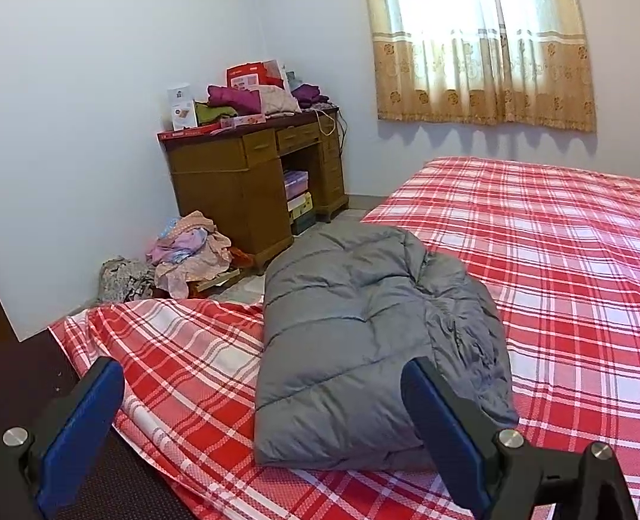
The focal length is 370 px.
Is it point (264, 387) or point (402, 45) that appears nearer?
point (264, 387)

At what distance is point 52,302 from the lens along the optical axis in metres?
1.44

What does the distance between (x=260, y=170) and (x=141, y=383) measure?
5.158 feet

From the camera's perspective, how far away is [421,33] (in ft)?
6.54

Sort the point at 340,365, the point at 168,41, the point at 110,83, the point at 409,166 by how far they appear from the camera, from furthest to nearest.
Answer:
the point at 409,166 > the point at 168,41 > the point at 110,83 > the point at 340,365

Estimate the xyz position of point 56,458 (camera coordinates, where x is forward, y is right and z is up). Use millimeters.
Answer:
(57, -57, -46)

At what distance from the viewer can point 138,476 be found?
271mm

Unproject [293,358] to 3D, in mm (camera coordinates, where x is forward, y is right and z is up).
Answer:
(311, -22, -86)

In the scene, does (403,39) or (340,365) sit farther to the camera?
(403,39)

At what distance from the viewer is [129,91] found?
163.9 cm

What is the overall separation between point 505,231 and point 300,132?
5.474 feet

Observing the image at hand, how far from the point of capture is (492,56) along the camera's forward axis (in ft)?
6.05

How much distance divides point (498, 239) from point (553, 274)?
164 millimetres

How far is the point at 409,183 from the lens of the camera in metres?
1.14

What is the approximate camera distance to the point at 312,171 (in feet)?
8.02

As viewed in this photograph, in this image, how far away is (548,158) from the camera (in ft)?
6.57

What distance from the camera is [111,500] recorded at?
0.24 meters

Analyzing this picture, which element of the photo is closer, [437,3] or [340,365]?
[340,365]

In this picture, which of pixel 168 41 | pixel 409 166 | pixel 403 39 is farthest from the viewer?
pixel 409 166

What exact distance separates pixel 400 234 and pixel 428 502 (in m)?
0.33

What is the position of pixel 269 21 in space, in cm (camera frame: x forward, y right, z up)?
(242.9, -32.8, 188.0)

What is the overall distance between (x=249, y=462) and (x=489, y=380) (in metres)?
0.23

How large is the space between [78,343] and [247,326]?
254mm
